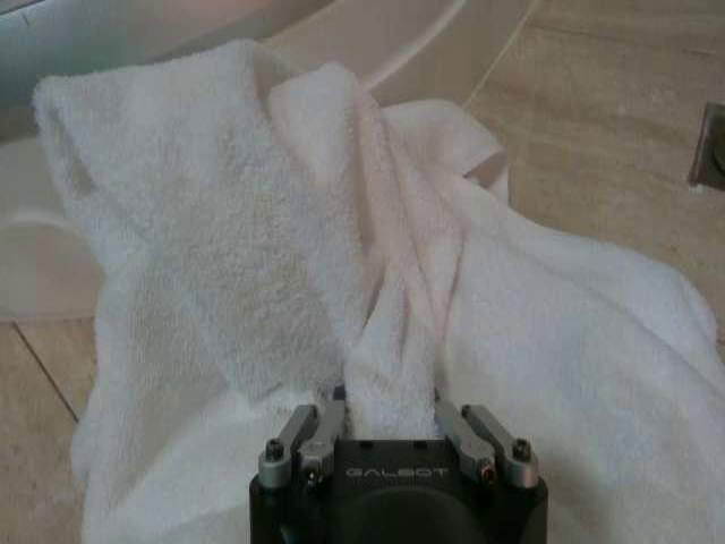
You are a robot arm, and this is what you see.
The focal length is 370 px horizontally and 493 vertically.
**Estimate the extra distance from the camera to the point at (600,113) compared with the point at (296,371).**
20.6 centimetres

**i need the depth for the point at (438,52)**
38.6 centimetres

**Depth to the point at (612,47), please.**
45.1 centimetres

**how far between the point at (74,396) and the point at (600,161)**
53.6 centimetres

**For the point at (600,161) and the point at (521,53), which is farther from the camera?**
the point at (521,53)

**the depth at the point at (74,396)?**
34.4 centimetres

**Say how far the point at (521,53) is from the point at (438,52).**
15.4 centimetres

